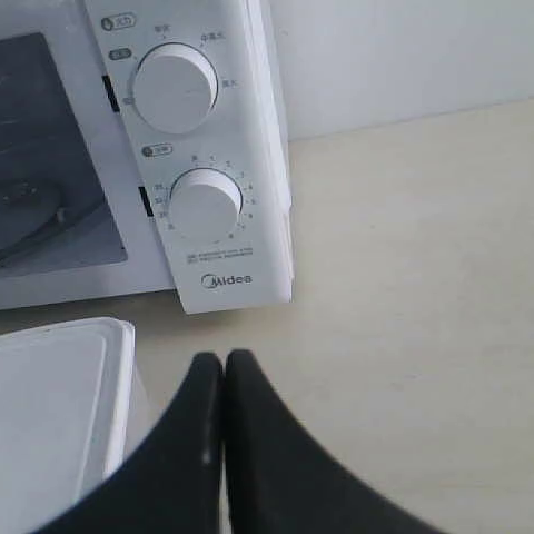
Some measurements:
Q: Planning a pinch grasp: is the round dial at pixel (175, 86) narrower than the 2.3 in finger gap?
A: yep
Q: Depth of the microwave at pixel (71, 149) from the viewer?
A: 0.543 m
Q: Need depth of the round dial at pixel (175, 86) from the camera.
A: 0.295 m
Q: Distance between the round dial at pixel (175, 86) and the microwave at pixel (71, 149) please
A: 0.277 m
